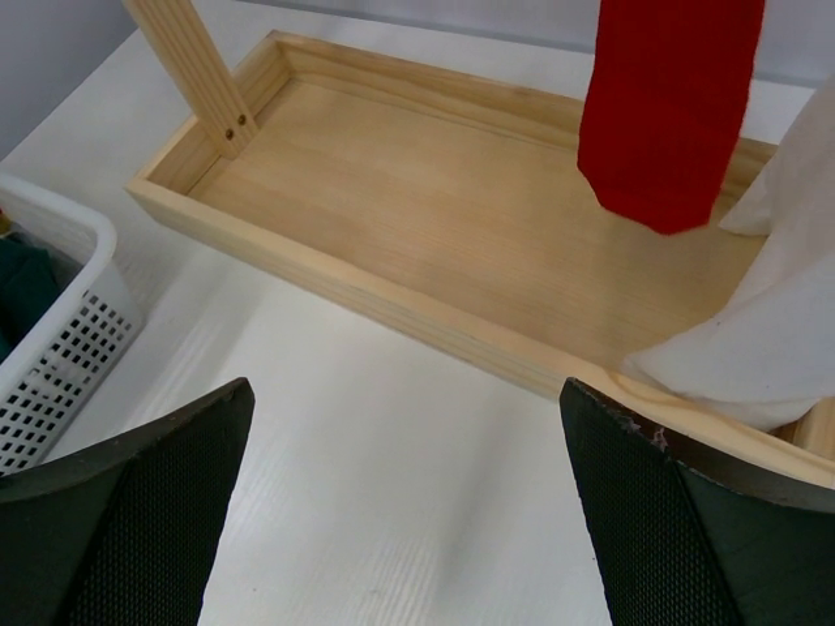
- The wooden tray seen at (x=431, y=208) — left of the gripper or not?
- no
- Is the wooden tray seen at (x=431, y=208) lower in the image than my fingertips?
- no
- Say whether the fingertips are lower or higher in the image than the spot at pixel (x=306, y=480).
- higher
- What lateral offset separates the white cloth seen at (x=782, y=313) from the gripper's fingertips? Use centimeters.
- 14.1 centimeters right
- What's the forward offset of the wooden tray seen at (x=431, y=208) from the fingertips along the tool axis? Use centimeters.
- approximately 28.7 centimeters
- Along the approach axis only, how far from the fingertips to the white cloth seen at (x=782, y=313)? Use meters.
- approximately 0.042 meters
